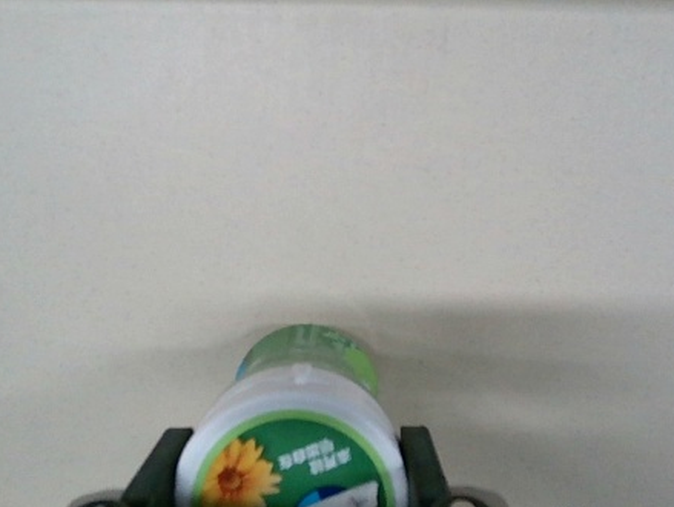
The photo places point (x=49, y=245) at a depth of 22 centimeters.
Seen from the camera, point (x=657, y=99) lies at a depth of 21 centimeters.
Seen from the camera, point (x=0, y=123) lies at a depth of 22 centimeters.
The z-distance from the camera to point (x=522, y=194) is 22 centimeters.
Point (x=432, y=312) has a depth from the camera of 22 centimeters.
The actual distance between point (x=432, y=312) and point (x=518, y=387) is close to 4 centimeters.
